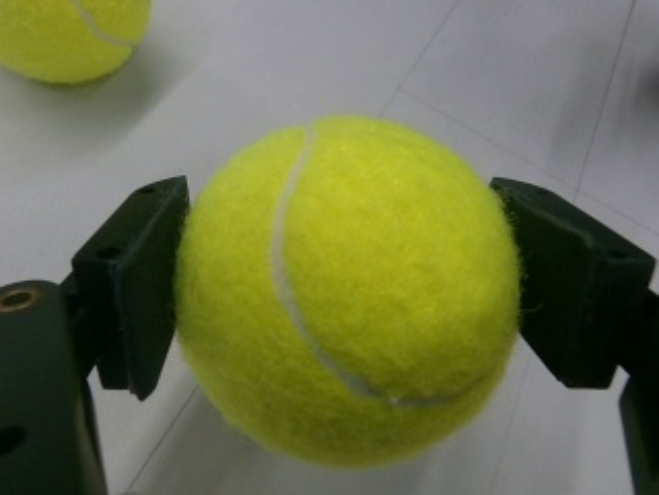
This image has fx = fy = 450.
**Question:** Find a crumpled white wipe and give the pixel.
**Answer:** I can't see the crumpled white wipe here.

**Question:** does the spot at pixel (89, 355) exceed 3.2 cm in distance from the camera
Yes or no?
**Answer:** yes

**Question:** Give the depth of the ball located at (347, 287) relative to the camera. Roughly is fine. Reply in plain English.
**Answer:** The picture puts the ball located at (347, 287) at a depth of 7 cm.

